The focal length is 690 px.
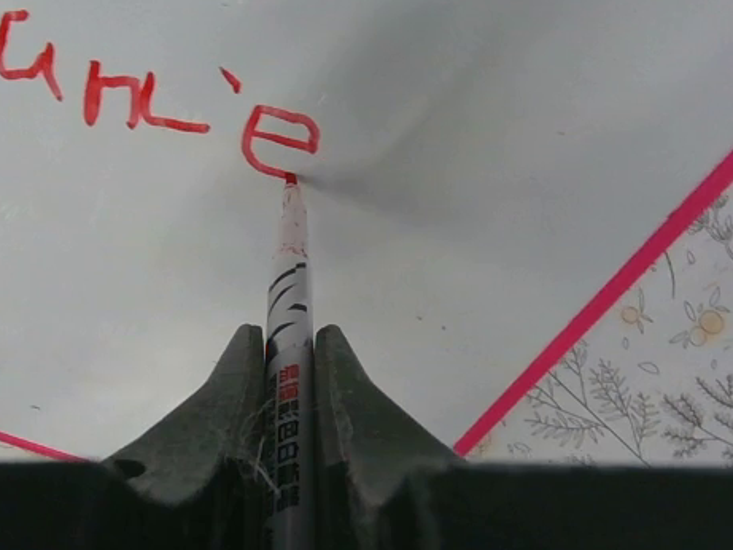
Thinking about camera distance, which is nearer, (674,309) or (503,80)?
(503,80)

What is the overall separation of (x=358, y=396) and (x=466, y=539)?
6.9 centimetres

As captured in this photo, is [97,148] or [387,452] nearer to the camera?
[387,452]

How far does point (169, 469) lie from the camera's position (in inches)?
2.79

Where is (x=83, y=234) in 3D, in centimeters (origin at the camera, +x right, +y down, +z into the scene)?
(-8.9, -1.3, 20.8)

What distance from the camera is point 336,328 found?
141mm

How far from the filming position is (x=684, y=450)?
0.375m

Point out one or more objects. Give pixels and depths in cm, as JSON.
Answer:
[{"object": "marker", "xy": [288, 271], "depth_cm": 15.0}]

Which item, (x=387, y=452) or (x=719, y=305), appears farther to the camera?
(x=719, y=305)

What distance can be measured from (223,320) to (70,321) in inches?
2.33

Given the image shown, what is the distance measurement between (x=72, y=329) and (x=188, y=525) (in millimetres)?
222

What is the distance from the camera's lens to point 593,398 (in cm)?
36.6

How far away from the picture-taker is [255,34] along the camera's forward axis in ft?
0.530

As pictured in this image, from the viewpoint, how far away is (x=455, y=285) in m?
0.216

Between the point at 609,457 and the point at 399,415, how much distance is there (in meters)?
0.311

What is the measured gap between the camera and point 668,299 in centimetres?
36.6

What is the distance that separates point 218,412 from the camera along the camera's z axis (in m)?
0.091

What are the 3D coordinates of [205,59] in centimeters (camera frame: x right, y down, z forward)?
(-4.0, -5.4, 16.6)
